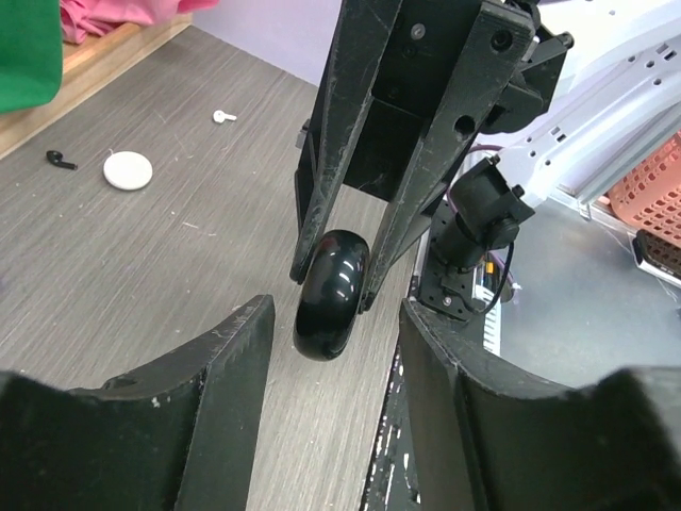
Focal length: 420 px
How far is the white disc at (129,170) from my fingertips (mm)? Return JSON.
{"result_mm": 408}
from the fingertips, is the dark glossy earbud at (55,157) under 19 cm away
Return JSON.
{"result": false}
